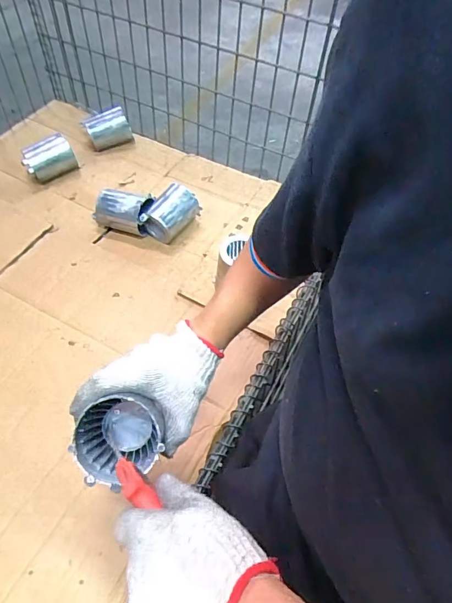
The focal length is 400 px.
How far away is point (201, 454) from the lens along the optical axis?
0.662m

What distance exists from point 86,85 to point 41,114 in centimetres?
15.6

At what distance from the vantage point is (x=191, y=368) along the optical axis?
1.522 feet

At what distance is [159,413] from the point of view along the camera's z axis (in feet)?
1.504

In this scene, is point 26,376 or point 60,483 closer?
point 60,483

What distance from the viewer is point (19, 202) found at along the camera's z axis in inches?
39.87

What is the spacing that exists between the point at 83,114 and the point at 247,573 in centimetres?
131.7

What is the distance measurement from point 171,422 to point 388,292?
1.015 feet

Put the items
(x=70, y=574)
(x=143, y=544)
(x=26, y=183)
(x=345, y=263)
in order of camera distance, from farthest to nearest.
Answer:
1. (x=26, y=183)
2. (x=70, y=574)
3. (x=143, y=544)
4. (x=345, y=263)

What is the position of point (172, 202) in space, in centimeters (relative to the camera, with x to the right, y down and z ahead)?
(-12.1, -22.2, 91.2)

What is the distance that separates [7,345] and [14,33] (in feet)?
2.957

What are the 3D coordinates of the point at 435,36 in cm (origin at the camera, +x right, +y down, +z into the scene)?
(9.3, -11.8, 18.0)

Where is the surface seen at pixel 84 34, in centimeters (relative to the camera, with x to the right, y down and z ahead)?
(-37.8, -71.5, 108.5)

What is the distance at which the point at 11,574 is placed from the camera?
55.8 cm

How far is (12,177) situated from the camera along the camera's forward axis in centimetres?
108.0

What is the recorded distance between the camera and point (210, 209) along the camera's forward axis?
1.019 metres

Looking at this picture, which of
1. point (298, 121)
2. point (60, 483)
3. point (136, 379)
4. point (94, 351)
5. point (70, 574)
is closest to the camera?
point (136, 379)

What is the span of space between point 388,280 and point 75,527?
584 millimetres

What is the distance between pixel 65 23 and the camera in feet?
3.571

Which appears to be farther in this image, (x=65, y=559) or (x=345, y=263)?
(x=65, y=559)

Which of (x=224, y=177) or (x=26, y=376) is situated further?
(x=224, y=177)

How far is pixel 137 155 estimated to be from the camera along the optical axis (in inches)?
45.82

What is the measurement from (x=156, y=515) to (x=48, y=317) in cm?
59.0
